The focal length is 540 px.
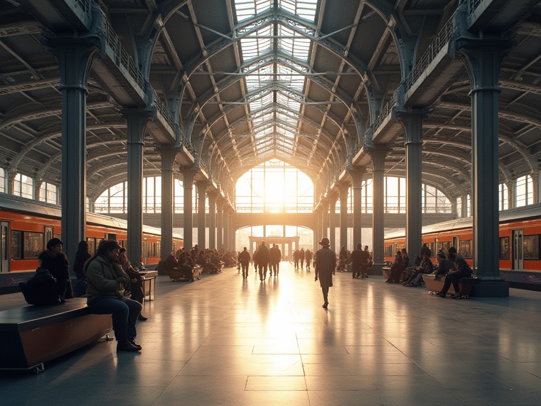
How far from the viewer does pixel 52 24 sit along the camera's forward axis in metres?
13.0

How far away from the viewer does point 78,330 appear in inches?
249

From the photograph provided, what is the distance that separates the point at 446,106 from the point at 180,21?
1405 cm

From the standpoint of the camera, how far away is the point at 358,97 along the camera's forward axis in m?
31.8

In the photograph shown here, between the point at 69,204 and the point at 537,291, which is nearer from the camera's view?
the point at 69,204

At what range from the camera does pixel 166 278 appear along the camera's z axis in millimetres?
23885

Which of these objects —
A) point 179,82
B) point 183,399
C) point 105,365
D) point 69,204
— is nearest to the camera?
point 183,399

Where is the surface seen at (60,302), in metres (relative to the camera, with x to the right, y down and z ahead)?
(-2.65, 1.26, 6.88)

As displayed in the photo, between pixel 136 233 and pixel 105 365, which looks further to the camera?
pixel 136 233

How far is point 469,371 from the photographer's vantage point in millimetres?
5296

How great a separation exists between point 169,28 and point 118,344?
19.0m

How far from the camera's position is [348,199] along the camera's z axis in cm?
6455

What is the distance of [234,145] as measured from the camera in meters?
50.1

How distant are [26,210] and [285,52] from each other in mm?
19209

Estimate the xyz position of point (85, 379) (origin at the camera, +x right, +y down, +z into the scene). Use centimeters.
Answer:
(-173, 165, 509)

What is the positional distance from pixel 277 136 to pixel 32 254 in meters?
38.4

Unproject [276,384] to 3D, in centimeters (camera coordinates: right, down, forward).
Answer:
(5, 161, 483)

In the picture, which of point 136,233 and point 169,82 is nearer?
point 136,233

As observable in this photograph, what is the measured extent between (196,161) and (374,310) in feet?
81.3

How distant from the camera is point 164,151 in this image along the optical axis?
27.2 m

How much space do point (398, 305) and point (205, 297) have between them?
16.5ft

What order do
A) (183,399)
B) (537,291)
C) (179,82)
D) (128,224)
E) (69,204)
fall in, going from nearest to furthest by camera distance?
(183,399) < (69,204) < (537,291) < (128,224) < (179,82)

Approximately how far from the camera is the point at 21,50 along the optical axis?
2168 cm
